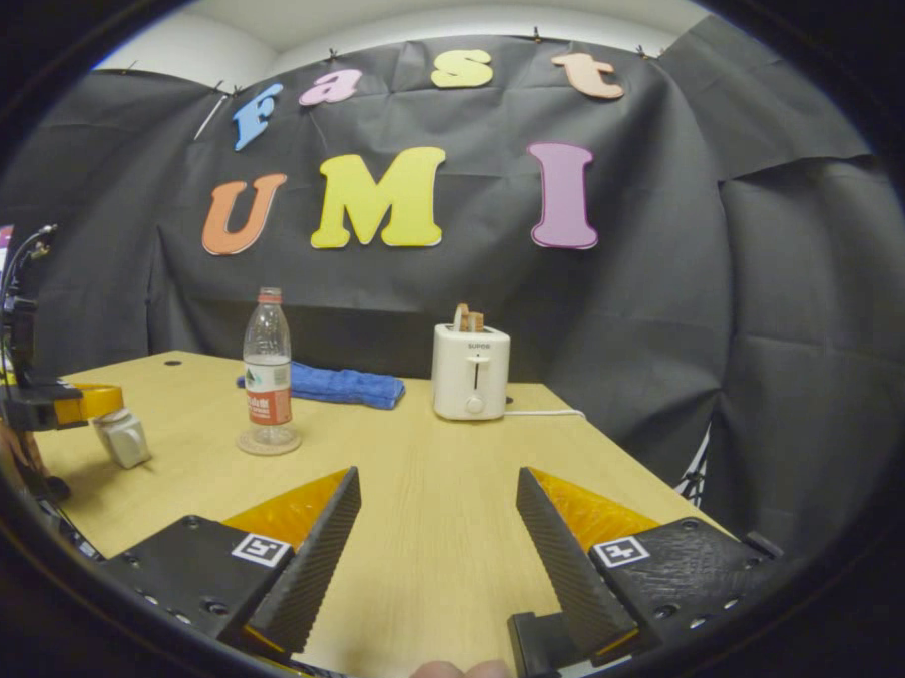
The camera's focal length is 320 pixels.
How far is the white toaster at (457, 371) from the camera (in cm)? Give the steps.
Real size ≈ 13.0 cm
Edge pixels: (431, 370), (507, 375)
Apparent size = √((507 - 431)² + (375 - 370)²) = 76 px
Depth = focal length · real size / apparent size = 320 · 13.0 / 76 = 54.7 cm
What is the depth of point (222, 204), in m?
0.809
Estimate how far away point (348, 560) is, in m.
0.190
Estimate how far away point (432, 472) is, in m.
0.367
